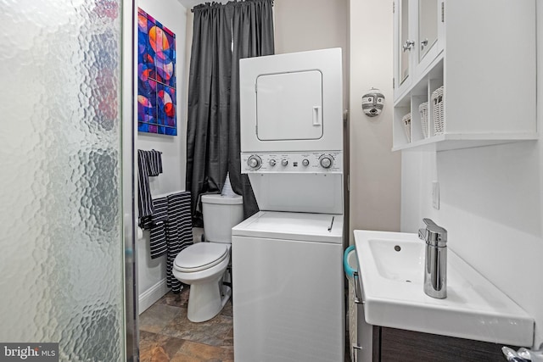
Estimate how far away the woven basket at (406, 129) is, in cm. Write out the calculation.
Endpoints: (408, 112), (408, 142)
Physical size ≈ 13.9 cm
Size in pixels = 142 − 112 = 30 px
Focal length ≈ 270 px
Depth = focal length × physical size / size in pixels = 270 × 13.9 / 30 = 125.1 cm
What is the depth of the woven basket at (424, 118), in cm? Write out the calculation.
Endpoints: (423, 102), (424, 138)
Physical size ≈ 13.1 cm
Size in pixels = √((424 − 423)² + (138 − 102)²) = 36 px
Depth = focal length × physical size / size in pixels = 270 × 13.1 / 36 = 98.2 cm
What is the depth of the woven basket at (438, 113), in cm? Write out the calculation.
Endpoints: (437, 88), (437, 134)
Physical size ≈ 13.8 cm
Size in pixels = 134 − 88 = 46 px
Depth = focal length × physical size / size in pixels = 270 × 13.8 / 46 = 81.0 cm
